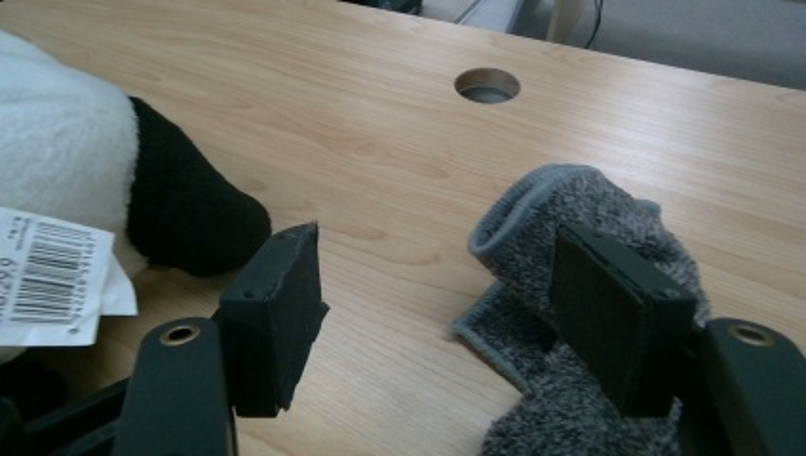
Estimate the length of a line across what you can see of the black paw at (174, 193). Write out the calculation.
True size ≈ 4.8 cm
Endpoints: (129, 242), (206, 160)
Apparent size = √((206 − 129)² + (242 − 160)²) = 112 px
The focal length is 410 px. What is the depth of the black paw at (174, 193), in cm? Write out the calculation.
Distance = focal length × true size / apparent size = 410 × 4.8 / 112 = 17.6 cm
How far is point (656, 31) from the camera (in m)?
1.515
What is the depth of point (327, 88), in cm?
32.1
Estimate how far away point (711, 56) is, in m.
1.402
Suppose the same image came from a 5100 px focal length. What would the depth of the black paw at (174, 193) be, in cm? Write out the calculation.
Distance = focal length × true size / apparent size = 5100 × 4.8 / 112 = 218.6 cm
